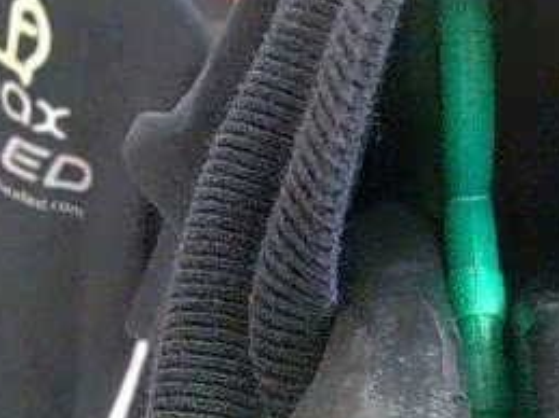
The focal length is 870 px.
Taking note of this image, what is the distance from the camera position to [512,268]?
3.43 inches

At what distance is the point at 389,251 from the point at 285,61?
0.075 ft

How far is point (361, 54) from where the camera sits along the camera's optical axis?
0.248ft

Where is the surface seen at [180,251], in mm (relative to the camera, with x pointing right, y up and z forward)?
(-10, -4, 92)

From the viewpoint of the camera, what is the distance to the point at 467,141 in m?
0.087

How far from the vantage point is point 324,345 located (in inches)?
3.08

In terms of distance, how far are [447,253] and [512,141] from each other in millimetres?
13

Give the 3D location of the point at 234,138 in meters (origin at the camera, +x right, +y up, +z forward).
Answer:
(-0.005, 0.007, 0.093)

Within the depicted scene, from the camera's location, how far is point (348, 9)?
0.078 metres

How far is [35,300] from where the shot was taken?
2.376ft

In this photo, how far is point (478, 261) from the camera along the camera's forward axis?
0.084 meters

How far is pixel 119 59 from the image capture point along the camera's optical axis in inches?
23.82

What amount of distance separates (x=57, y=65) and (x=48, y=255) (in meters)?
0.159

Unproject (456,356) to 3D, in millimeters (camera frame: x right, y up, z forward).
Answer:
(15, -12, 71)

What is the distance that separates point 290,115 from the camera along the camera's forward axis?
0.299 feet

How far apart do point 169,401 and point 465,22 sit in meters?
0.048
